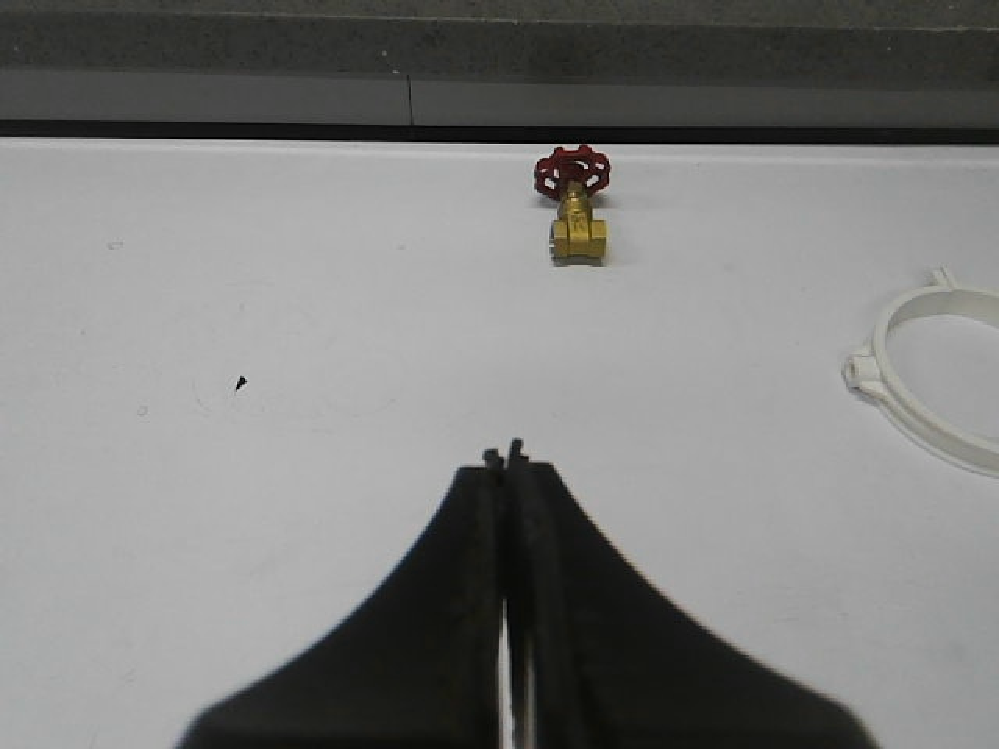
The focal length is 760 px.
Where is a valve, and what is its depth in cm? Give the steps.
Position in the image: (567, 175)
Edges: (572, 150), (572, 262)
Size in pixels = 262 - 150 = 112 px
Physical size ≈ 7.2 cm
Depth = focal length · physical size / size in pixels = 760 · 7.2 / 112 = 48.9 cm
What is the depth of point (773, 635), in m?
0.339
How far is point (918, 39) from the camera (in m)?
0.511
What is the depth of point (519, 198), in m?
0.533
